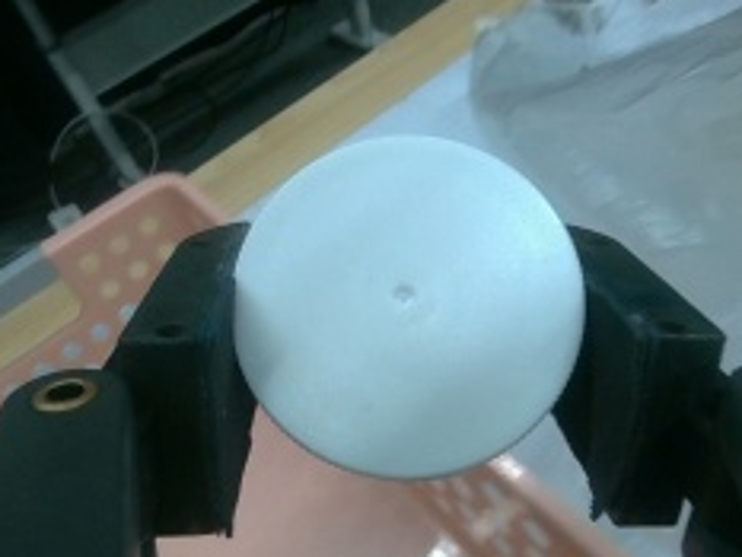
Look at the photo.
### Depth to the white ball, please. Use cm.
9.3

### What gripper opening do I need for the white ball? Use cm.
4.7

